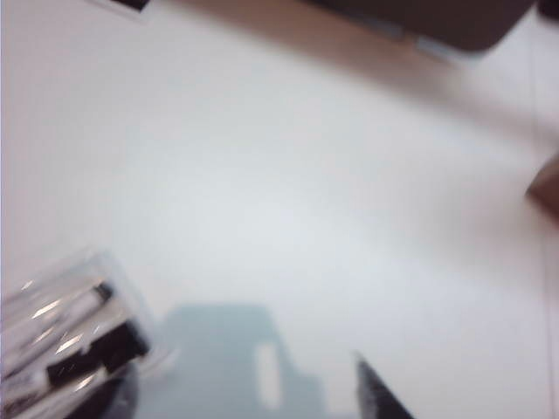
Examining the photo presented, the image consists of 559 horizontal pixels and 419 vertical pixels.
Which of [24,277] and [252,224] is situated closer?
[24,277]

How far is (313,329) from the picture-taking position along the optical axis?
34.0 centimetres

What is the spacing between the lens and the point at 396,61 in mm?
525

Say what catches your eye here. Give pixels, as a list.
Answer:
- clear packaging box (103, 264)

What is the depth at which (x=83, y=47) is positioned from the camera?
40.4cm

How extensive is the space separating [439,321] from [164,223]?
268 millimetres

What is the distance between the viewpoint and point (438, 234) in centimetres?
41.7

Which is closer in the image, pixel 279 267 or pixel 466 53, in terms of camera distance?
pixel 279 267

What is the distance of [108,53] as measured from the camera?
0.41 metres

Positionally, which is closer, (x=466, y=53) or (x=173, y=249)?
(x=173, y=249)

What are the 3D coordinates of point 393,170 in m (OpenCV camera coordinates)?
(0.121, -0.042, 0.440)

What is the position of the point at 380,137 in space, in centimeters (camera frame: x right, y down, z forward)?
(11.0, -8.2, 45.7)

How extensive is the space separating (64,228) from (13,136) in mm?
99

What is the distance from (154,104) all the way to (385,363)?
32.6 centimetres

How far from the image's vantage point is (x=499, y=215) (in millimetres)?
450

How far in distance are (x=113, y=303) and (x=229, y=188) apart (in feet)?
0.46

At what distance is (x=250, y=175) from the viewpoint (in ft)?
1.28

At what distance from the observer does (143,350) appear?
0.30m
